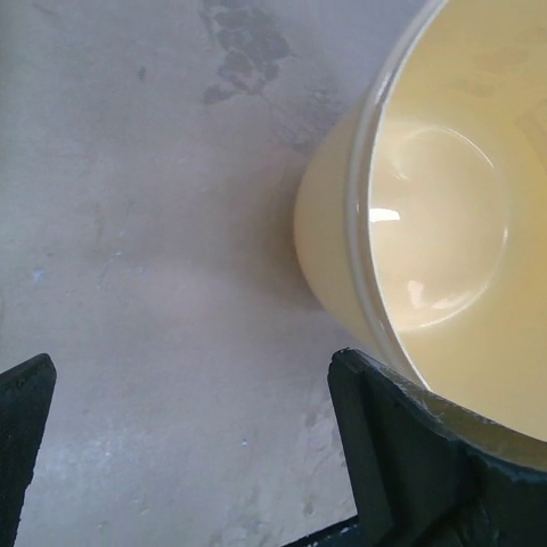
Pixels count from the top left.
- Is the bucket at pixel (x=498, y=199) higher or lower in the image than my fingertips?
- higher
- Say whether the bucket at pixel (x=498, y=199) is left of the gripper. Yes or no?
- no
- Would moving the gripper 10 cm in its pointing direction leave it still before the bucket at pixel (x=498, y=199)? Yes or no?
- yes
